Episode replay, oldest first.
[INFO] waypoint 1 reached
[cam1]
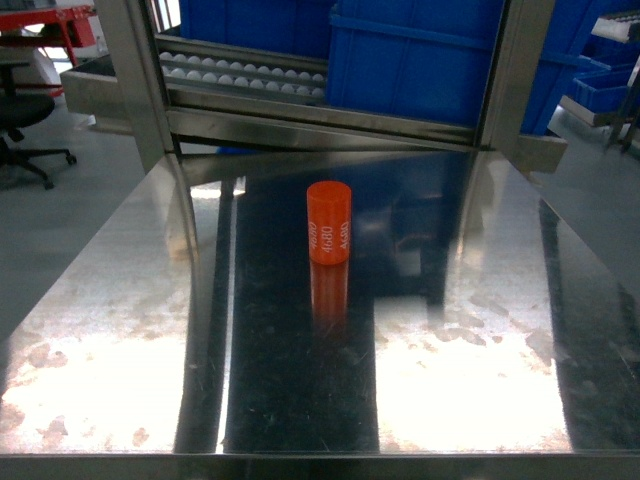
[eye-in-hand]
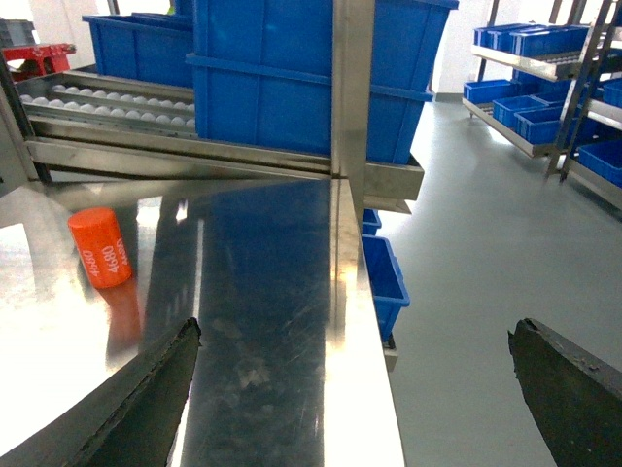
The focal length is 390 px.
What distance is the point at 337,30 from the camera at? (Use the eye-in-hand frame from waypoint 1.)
62.2 centimetres
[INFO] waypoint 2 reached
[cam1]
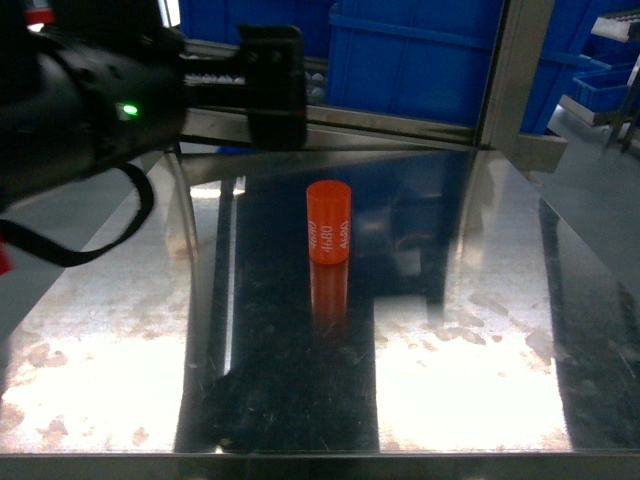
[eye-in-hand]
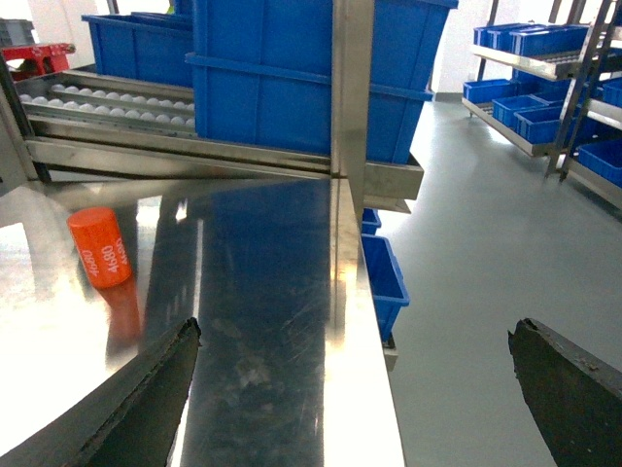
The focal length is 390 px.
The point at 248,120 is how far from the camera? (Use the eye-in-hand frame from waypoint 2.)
79.8 centimetres
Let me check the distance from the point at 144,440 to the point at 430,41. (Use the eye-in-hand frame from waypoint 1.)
78.8 centimetres
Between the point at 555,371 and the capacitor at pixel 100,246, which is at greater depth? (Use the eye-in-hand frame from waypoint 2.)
the capacitor at pixel 100,246
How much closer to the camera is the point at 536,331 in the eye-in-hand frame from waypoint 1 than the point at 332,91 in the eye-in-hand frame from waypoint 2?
59.1 centimetres
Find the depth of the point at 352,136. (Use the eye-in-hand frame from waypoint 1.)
71.2 centimetres
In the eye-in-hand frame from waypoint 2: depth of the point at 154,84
114.7 centimetres
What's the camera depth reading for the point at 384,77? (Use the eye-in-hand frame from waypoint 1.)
74.4 centimetres
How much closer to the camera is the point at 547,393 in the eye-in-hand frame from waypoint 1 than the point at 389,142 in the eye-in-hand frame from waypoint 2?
72.4 centimetres
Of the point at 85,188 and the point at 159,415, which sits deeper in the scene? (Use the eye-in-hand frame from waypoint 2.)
the point at 85,188
